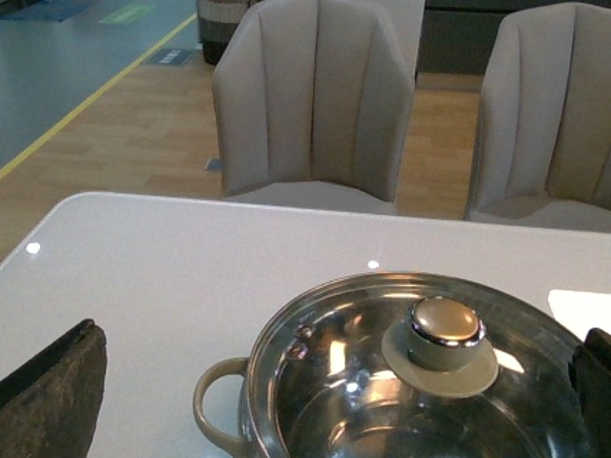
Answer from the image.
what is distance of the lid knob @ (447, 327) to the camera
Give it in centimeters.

The lid knob @ (447, 327) sits about 32.3 centimeters away.

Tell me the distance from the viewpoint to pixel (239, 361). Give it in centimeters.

Its depth is about 39.5 centimeters.

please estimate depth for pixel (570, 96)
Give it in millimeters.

1379 millimeters or so.

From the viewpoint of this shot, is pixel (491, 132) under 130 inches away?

yes

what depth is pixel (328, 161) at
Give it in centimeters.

Somewhere near 152.2 centimeters.

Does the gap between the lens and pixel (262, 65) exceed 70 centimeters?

yes

